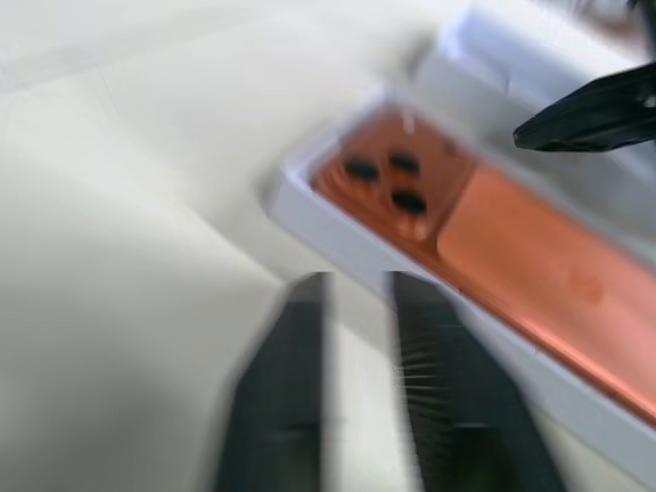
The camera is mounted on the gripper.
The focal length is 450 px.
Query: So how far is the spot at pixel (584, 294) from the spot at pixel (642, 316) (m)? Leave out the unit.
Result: 0.027
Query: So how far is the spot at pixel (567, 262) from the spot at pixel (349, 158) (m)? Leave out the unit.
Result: 0.095
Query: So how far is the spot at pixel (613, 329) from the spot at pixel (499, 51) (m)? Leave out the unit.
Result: 0.229
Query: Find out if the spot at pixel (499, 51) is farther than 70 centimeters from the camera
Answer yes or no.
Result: no
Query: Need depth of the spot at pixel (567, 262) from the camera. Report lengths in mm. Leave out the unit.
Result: 175
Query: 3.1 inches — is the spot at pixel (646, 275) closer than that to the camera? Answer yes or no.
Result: no
